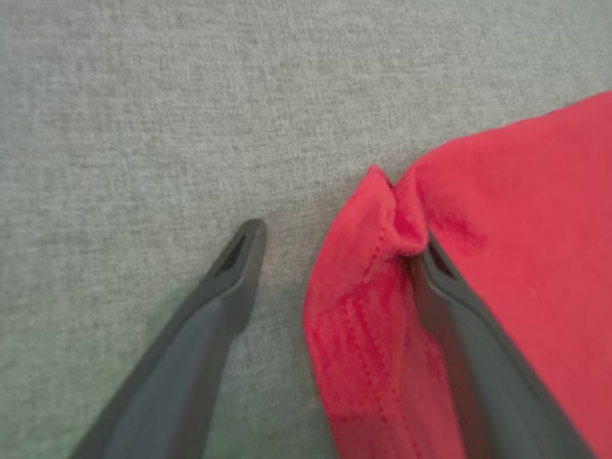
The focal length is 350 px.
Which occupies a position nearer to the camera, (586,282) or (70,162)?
(70,162)

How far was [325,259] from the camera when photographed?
0.090 meters

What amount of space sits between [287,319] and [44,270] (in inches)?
2.22

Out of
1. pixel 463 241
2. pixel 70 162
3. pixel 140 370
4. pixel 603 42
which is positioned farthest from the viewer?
pixel 603 42

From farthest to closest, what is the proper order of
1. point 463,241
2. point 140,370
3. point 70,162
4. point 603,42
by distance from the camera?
point 603,42 → point 463,241 → point 70,162 → point 140,370

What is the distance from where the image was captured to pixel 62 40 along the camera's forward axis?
9.1 centimetres

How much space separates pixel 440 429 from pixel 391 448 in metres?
0.014

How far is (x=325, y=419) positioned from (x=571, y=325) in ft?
0.279

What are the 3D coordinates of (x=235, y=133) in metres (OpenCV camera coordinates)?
(-0.019, -0.027, 0.096)

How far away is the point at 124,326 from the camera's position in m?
0.080

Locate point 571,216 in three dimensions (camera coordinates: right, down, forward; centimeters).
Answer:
(9.7, -0.5, 11.9)

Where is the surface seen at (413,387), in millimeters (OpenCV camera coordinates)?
(28, 41, 90)

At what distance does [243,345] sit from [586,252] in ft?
0.396

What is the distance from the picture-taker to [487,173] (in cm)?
11.2

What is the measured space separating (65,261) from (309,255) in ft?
0.188

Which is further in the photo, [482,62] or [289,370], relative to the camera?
[482,62]

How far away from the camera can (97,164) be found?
8.6cm

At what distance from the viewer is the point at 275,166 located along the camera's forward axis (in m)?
0.097

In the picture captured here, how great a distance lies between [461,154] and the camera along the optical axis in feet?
0.362

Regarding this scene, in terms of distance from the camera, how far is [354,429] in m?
0.085

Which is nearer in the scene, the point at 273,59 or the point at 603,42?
the point at 273,59

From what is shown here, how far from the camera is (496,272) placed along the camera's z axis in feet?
0.347

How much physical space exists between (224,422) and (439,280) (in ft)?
0.194
